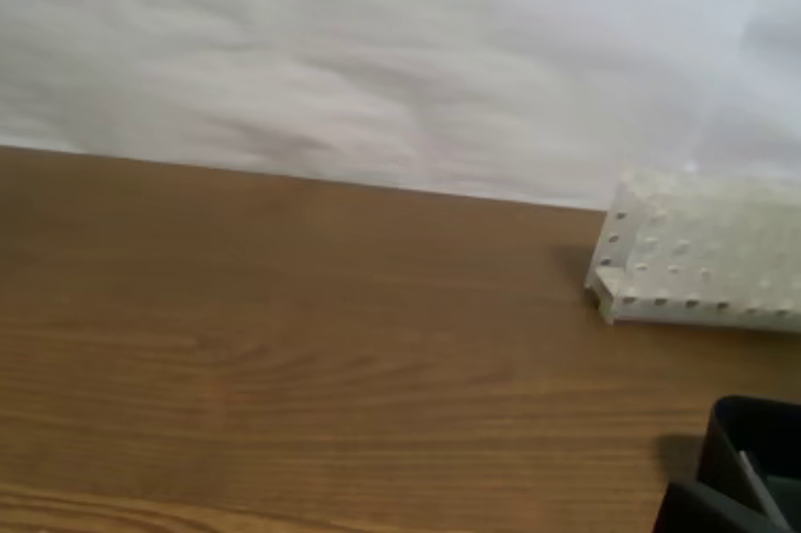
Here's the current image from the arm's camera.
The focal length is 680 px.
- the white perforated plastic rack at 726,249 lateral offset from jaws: right by 25.6 cm
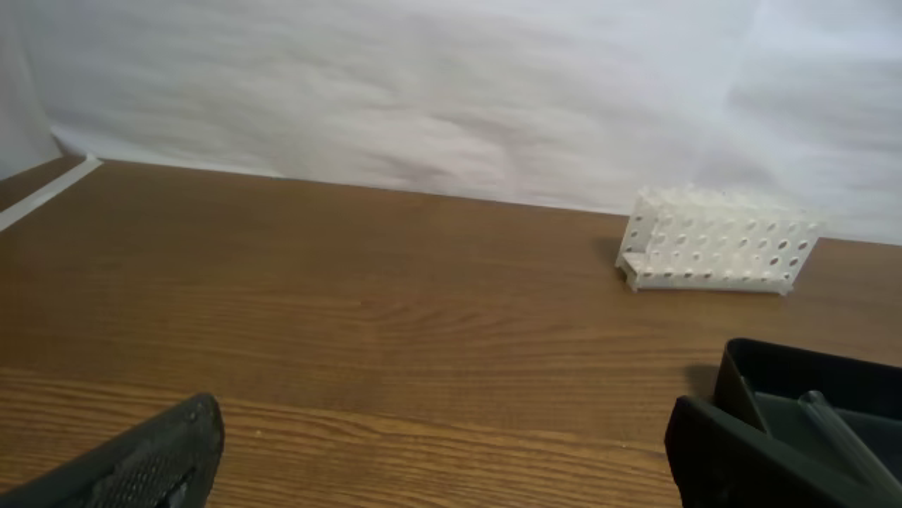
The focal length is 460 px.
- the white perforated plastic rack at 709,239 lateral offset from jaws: right by 25.1 cm
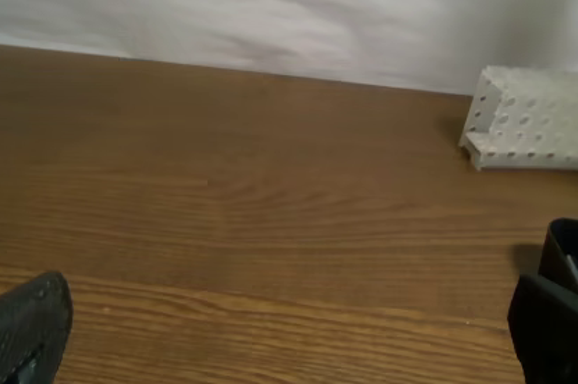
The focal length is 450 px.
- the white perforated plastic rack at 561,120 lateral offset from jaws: right by 26.0 cm
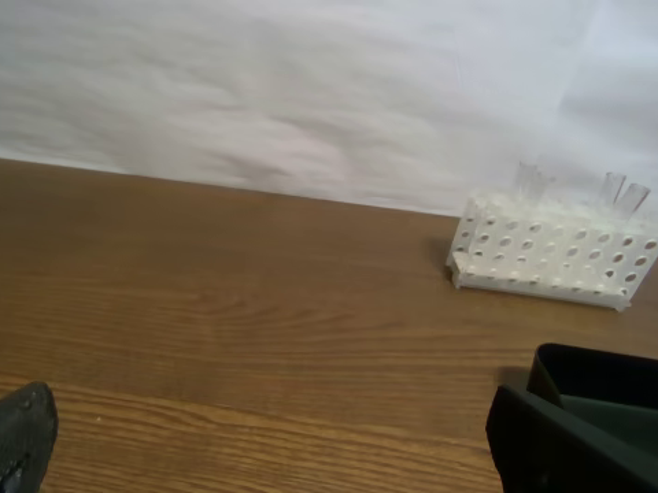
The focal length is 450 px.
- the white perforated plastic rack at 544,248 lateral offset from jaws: right by 26.6 cm
